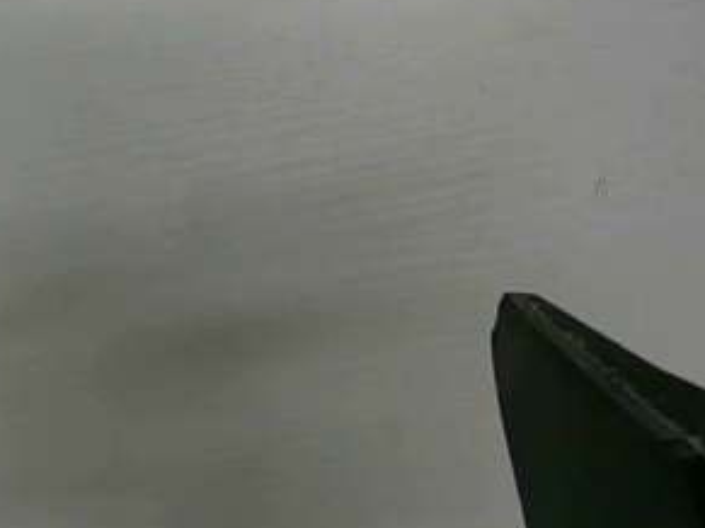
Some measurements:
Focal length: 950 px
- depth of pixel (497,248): 29.2 cm
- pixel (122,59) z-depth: 25.8 cm
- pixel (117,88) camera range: 26.0 cm
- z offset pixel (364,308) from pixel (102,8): 3.9 cm
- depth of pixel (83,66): 25.7 cm
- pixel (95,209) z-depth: 27.0 cm
